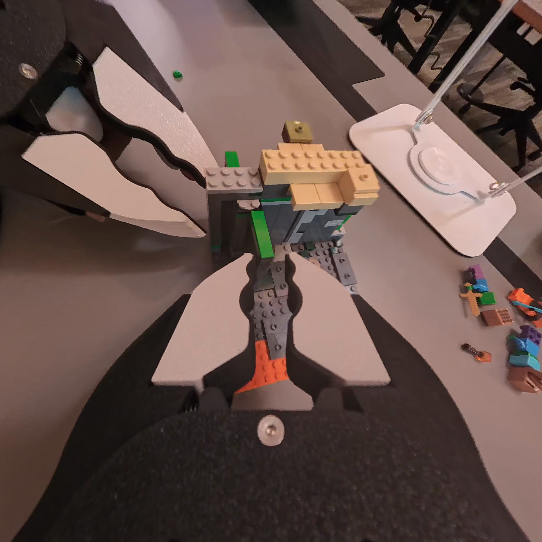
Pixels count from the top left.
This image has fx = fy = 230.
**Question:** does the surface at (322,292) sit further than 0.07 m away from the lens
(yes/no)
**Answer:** Yes

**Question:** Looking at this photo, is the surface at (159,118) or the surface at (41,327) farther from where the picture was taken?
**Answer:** surface at (41,327)

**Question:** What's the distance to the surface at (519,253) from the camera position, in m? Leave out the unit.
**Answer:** 0.290

